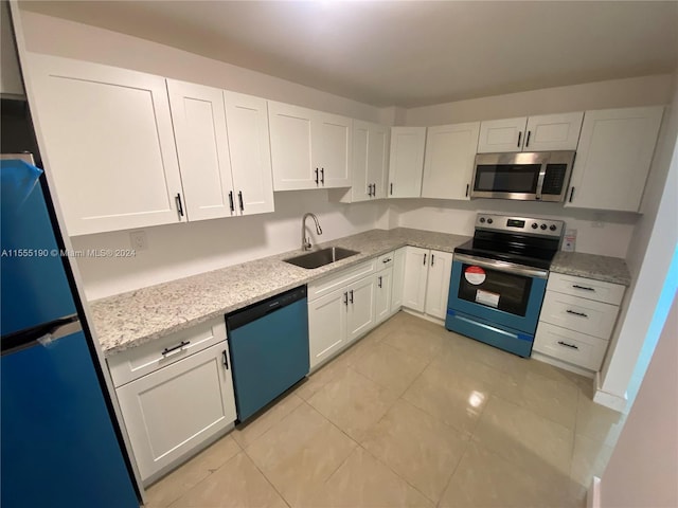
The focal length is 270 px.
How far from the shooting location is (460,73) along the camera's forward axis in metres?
2.12

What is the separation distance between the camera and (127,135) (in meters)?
1.33

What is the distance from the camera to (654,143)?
194cm

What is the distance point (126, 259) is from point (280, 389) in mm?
1320

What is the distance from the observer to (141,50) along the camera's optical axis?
155 centimetres

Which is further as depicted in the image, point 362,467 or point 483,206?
point 483,206

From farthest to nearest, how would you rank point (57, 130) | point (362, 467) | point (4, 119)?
point (362, 467), point (57, 130), point (4, 119)

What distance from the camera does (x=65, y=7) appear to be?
1.23 m

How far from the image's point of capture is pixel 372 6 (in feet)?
4.14

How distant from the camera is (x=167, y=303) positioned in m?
1.55

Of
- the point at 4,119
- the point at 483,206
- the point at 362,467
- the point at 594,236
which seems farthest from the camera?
the point at 483,206

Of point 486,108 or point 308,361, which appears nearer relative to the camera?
point 308,361

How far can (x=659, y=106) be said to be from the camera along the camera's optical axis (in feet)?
6.19

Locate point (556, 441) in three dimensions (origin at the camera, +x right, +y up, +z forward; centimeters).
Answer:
(139, -120, 173)

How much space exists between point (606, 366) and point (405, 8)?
107 inches

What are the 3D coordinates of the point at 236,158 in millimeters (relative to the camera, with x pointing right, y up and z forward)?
(-658, 617, 1744)

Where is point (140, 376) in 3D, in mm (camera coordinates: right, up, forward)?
(-951, -586, 1299)

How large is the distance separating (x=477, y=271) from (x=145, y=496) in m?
2.83

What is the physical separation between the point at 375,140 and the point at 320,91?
69 centimetres

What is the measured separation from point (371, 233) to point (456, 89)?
168cm

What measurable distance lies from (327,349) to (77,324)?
1679 millimetres

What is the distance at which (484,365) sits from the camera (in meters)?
2.41
